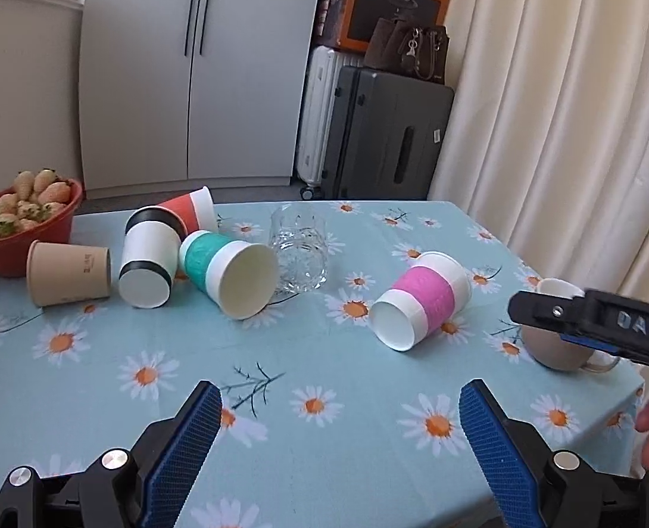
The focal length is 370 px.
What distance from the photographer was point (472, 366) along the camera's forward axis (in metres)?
0.330

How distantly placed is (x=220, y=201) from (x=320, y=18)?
929 millimetres

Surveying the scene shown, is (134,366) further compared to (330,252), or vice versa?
(330,252)

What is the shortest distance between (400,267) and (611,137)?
75.2 cm

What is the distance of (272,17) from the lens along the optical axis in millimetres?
1289

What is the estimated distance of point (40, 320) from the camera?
29.3 cm

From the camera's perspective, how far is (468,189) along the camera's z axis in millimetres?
1248

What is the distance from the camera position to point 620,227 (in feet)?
2.172

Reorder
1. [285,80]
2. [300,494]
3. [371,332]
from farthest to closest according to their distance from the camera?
[285,80] > [371,332] > [300,494]

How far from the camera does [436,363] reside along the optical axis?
329mm

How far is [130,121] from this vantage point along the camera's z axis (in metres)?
1.337

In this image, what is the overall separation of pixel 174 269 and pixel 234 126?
52.78 inches

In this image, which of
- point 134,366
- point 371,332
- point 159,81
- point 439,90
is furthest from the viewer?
point 159,81

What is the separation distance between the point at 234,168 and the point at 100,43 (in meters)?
0.865

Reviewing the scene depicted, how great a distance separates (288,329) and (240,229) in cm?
20.1

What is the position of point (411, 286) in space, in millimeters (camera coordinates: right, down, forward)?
(79, 20, 330)

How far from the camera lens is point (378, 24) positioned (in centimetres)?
112.0

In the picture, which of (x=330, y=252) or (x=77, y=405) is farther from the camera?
(x=330, y=252)

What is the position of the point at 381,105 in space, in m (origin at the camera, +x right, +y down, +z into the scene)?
(0.188, -0.539, 1.156)

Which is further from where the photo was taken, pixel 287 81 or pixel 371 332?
pixel 287 81

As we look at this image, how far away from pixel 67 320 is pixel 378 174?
1164 mm

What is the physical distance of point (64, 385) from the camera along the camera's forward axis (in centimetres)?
24.0

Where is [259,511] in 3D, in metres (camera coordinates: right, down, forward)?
(-0.043, 0.155, 0.193)
